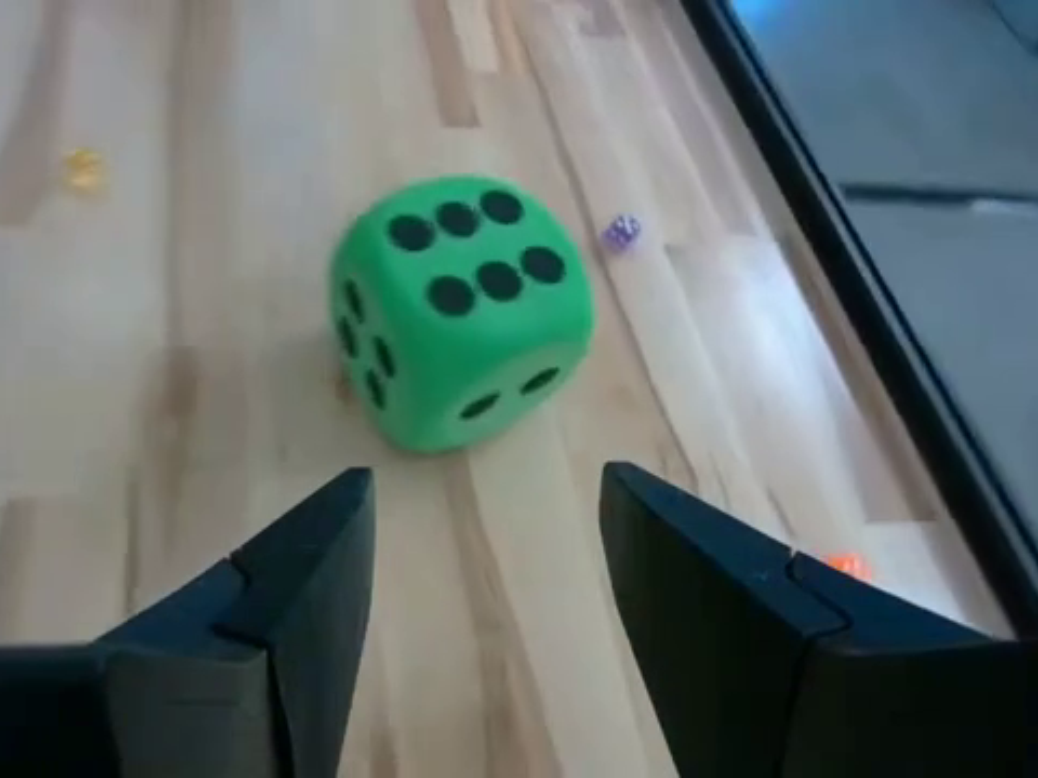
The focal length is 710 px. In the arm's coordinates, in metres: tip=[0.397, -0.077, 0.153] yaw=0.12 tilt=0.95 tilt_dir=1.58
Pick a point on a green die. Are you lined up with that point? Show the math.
Green die: at (461, 292)
Going straight down, the gripper lands at: (393, 691)
Offset right in the picture ≈ 0.010 m
Offset up in the picture ≈ 0.110 m
Picture right, in the arm's axes = (cos(yaw), sin(yaw)) = (cos(0.12), sin(0.12)) = (0.993, 0.120)
Picture up, in the arm's axes = (-sin(yaw), cos(yaw)) = (-0.120, 0.993)
Move = offset right * picture right + offset up * picture up = 0.010 * (0.993, 0.120) + 0.110 * (-0.120, 0.993) = (-0.003, 0.110) m
New position = tip + move = (0.397, -0.077) + (-0.003, 0.110) = (0.394, 0.033) m
Length of the move = sqrt((-0.003)^2 + 0.110^2) = 0.110 m
Lined up (within 0.02 m)? 0.110 >= 0.02, so no
